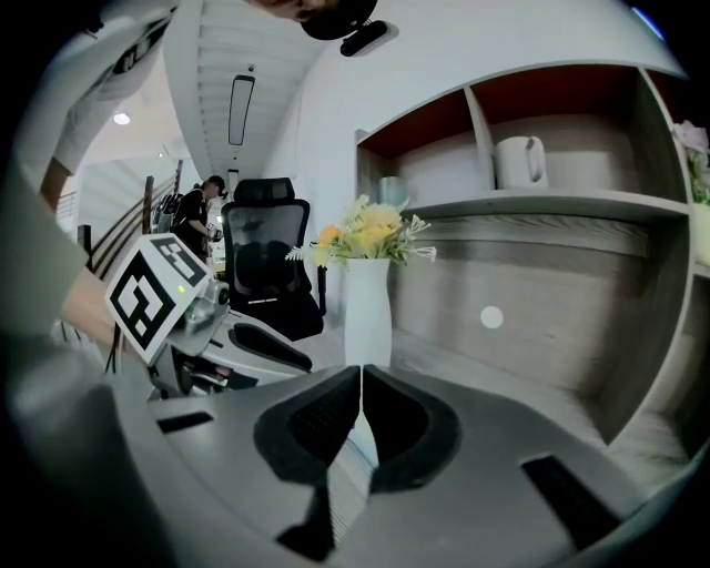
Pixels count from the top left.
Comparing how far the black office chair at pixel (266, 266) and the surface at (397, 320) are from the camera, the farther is the black office chair at pixel (266, 266).
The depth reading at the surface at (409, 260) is 18.3 in.
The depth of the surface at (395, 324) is 21.0 in.
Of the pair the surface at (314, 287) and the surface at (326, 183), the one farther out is the surface at (314, 287).
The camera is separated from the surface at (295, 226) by 36.3 in.
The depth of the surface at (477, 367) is 12.0 in.
